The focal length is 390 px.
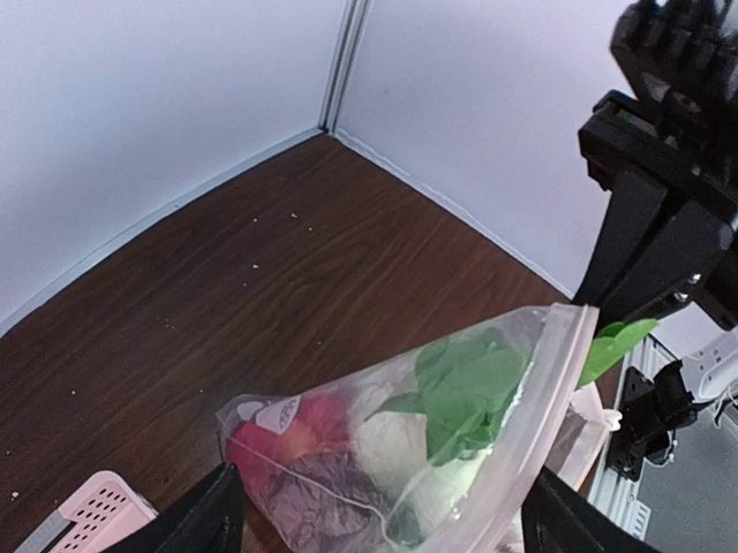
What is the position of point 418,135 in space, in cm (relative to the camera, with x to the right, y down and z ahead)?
(7.2, -28.3, 67.8)

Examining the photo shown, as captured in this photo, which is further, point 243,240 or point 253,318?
point 243,240

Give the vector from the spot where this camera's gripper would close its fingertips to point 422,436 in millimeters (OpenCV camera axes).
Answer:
(12, -10, 15)

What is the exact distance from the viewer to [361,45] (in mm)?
619

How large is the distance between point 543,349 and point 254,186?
0.567 metres

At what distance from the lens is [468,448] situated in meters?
0.095

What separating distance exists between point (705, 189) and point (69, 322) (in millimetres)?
561

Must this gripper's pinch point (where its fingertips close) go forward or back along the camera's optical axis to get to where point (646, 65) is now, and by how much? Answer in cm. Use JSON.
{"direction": "back", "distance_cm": 3.3}

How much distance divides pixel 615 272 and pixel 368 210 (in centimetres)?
52.2

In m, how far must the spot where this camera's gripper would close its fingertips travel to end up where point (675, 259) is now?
0.113

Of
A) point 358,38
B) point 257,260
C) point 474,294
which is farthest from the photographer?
point 358,38

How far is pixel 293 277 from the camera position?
0.498 meters

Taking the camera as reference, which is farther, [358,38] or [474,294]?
[358,38]

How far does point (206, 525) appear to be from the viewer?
0.070m

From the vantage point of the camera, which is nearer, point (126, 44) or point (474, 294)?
point (126, 44)

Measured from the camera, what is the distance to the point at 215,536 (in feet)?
0.246

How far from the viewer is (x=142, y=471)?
0.308 m

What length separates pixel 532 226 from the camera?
0.657 metres

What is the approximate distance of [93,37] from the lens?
268 millimetres

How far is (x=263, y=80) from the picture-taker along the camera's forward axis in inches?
20.97

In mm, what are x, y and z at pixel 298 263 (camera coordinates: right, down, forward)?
(-109, -34, 514)

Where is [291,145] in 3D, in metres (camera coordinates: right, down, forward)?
(-0.162, -0.263, 0.673)

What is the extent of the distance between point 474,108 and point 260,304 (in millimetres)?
460

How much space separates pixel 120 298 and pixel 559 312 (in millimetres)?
480

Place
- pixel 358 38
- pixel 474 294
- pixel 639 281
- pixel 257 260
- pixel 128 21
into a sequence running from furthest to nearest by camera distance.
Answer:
pixel 358 38
pixel 474 294
pixel 257 260
pixel 128 21
pixel 639 281

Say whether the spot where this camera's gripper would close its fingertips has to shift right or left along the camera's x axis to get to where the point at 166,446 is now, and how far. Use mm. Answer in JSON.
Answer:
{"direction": "left", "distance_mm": 217}

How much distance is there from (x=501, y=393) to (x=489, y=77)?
23.27 inches
